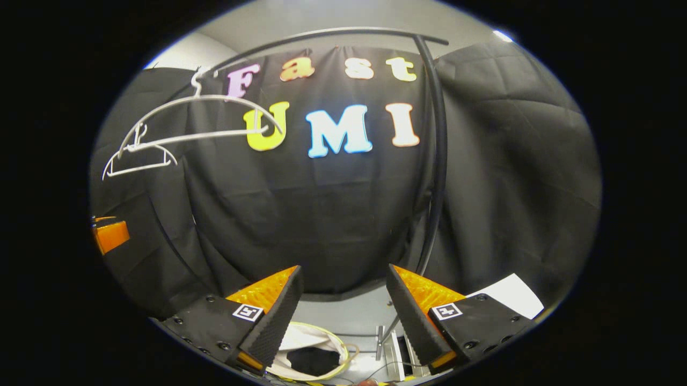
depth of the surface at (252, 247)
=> 90.3 cm from the camera.
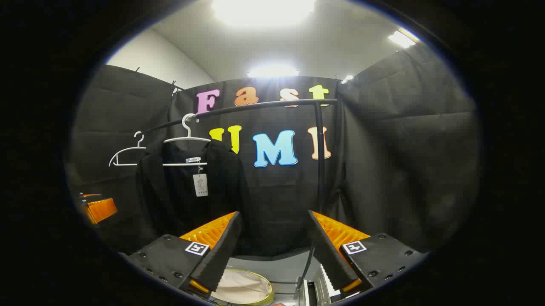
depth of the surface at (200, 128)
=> 113.5 cm from the camera.
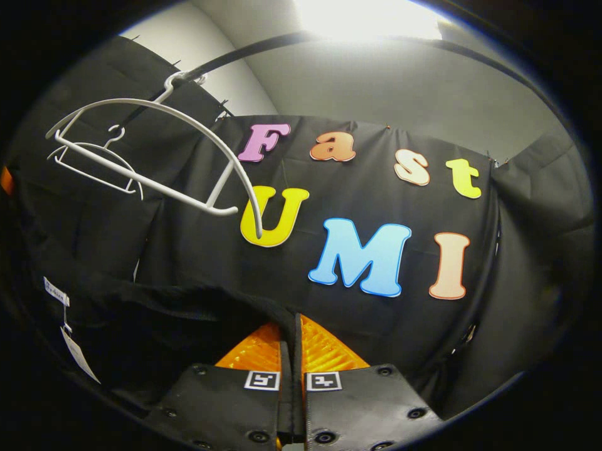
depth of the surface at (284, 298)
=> 70.0 cm from the camera.
